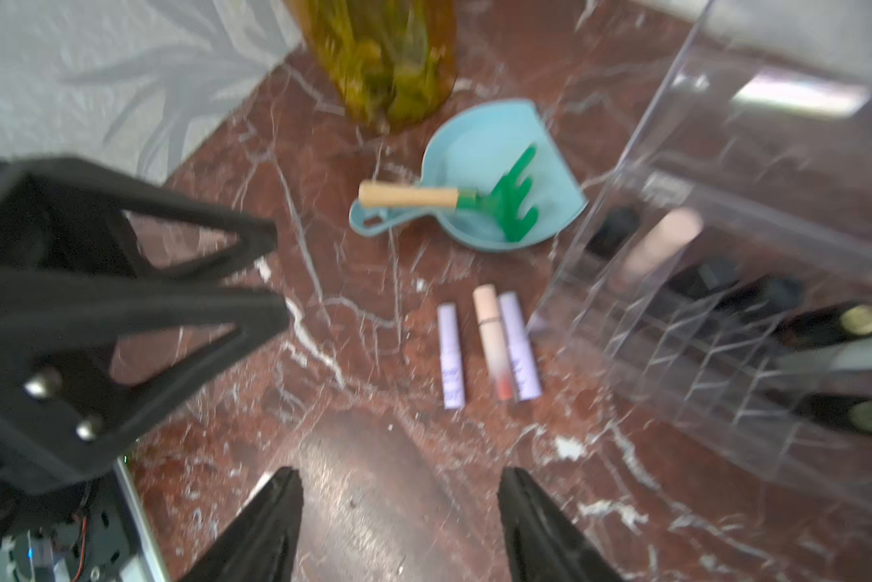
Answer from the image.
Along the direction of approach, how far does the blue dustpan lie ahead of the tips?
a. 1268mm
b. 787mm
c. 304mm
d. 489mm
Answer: c.
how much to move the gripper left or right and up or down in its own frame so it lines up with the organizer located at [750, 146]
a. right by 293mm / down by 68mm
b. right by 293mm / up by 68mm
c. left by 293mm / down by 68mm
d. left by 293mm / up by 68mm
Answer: b.
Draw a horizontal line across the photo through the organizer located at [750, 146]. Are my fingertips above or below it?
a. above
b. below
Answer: b.
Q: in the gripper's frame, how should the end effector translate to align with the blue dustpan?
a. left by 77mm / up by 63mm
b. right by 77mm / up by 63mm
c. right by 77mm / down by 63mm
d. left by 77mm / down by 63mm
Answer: b.
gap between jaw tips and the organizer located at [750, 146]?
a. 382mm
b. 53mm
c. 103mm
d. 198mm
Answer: a.
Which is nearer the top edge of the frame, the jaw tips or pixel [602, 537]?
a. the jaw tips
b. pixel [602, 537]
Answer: a.
